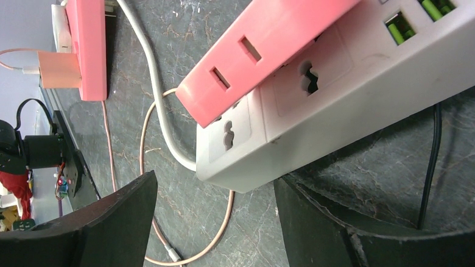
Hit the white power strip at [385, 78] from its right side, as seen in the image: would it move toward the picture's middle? yes
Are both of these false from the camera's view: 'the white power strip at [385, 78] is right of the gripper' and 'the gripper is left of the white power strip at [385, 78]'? no
